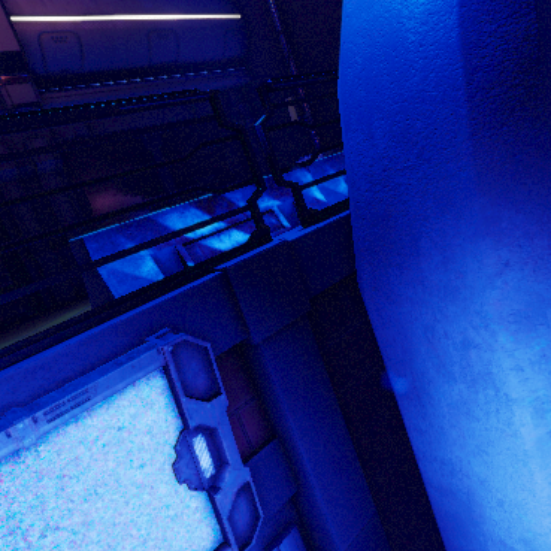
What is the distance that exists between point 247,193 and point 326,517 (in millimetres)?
2930

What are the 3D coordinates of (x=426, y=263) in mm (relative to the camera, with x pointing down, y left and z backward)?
(-73, -918, -2773)

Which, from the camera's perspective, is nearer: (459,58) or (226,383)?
(459,58)

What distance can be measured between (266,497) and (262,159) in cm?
871

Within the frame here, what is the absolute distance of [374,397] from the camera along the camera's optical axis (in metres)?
4.65

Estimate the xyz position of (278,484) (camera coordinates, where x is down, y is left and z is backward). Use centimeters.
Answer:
(163, -5, -381)

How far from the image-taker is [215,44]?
9789 mm

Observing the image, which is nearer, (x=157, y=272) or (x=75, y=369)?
(x=75, y=369)

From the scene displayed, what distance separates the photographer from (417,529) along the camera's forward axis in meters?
4.93

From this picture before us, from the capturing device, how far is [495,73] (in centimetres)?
245

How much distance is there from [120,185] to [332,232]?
22.2ft

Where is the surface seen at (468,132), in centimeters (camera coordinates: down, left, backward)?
(-79, -107, -248)

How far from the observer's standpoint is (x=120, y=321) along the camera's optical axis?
2948 millimetres

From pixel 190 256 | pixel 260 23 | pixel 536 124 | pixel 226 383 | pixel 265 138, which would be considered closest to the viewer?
pixel 536 124

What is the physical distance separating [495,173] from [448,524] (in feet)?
8.56

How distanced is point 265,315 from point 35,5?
7136mm

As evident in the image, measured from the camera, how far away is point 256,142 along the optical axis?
439 inches

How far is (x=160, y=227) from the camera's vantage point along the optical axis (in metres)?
4.15

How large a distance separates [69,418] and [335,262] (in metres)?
2.33

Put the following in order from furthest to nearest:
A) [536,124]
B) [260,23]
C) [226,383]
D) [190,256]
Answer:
[260,23], [190,256], [226,383], [536,124]

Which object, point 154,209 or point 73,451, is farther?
point 154,209

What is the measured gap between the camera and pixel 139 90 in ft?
29.6

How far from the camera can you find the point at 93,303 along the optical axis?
164 inches
